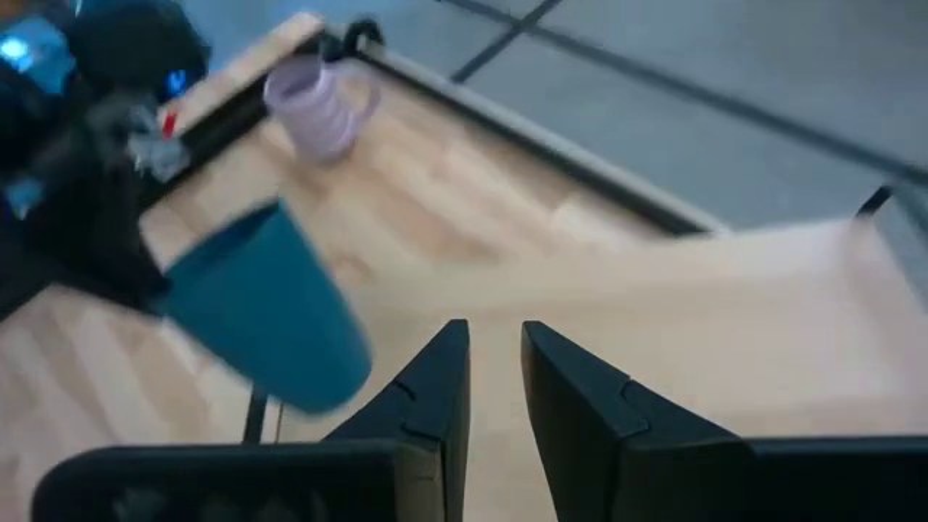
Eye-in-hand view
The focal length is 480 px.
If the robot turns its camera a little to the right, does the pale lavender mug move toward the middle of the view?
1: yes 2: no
2

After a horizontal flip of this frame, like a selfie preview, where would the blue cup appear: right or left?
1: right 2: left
1

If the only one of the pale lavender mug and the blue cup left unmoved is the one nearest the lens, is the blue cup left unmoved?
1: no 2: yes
2

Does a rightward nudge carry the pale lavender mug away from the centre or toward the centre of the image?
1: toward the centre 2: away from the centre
1

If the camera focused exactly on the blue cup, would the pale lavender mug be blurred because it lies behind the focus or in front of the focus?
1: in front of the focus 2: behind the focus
2

